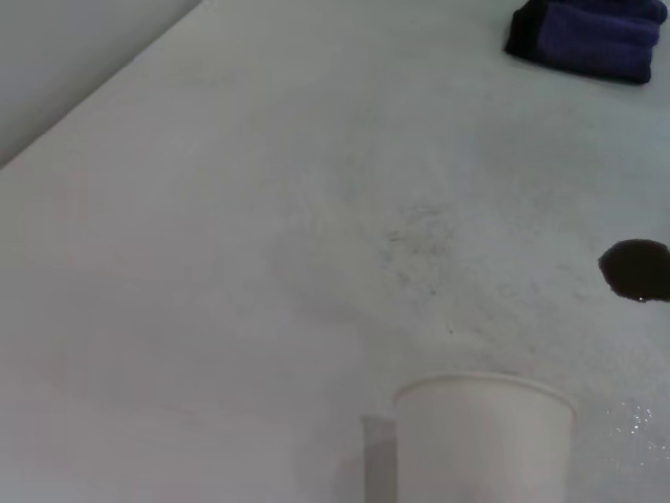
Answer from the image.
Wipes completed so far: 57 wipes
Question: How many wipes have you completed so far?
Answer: I have completed 57 wipes so far.

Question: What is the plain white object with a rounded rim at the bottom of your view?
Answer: It looks like a white cup.

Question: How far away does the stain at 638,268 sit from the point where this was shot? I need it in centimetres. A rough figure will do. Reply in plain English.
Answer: About 37 cm.

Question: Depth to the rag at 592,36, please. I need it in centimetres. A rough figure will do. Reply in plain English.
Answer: Roughly 47 cm from the viewpoint.

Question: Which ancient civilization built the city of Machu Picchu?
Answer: Machu Picchu was built by the Inca civilization.

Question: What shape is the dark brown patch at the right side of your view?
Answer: Roughly round or oval

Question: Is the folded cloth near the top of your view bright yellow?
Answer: No, the folded cloth is dark purple-blue with a black part.

